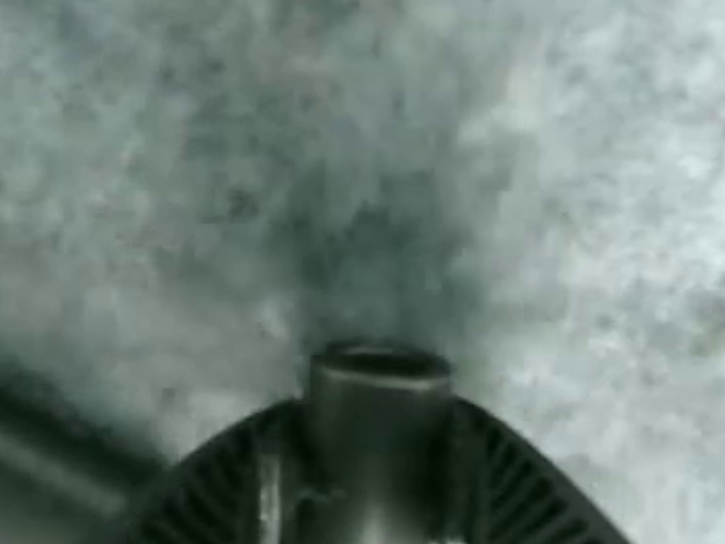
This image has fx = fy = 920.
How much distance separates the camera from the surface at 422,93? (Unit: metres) about 0.117 meters
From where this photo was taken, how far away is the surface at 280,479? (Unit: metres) about 0.114 meters
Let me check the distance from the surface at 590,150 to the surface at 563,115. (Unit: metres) about 0.006 meters
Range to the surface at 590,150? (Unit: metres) about 0.117 meters
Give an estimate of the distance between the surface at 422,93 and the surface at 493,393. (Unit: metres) about 0.042 meters
